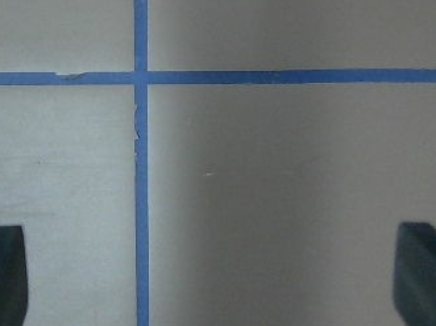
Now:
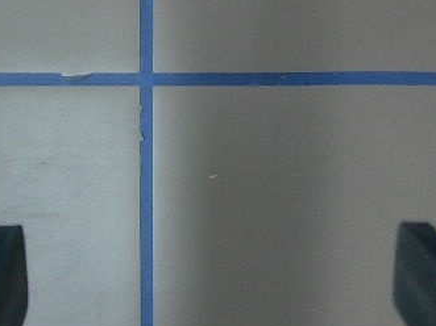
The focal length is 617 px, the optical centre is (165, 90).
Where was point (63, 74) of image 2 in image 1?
[58, 73]
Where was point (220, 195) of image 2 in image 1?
[216, 193]
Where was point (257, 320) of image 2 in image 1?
[253, 318]
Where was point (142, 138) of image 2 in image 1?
[138, 137]
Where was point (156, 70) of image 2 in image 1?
[150, 68]
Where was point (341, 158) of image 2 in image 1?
[337, 156]
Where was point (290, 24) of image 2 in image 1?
[285, 22]
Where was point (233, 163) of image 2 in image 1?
[229, 161]
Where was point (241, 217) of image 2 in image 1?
[237, 215]
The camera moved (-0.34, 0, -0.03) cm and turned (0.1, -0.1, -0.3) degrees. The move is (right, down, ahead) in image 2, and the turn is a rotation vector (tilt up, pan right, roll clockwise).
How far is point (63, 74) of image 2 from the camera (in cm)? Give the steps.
Match in image 1: (58, 73)
Lens distortion: small
With the camera's turn undone = (58, 73) rotated by (-0.1, 0.1, 0.3) degrees = (59, 74)
Shift in x = 59 - 63 = -4 px, too small to triangulate
Estimated depth ≈ 46.4 cm
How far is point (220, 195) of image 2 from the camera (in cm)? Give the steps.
Match in image 1: (216, 193)
Lens distortion: small
With the camera's turn undone = (216, 193) rotated by (-0.1, 0.1, 0.3) degrees = (217, 194)
Shift in x = 217 - 220 = -3 px, too small to triangulate
Estimated depth ≈ 46.9 cm
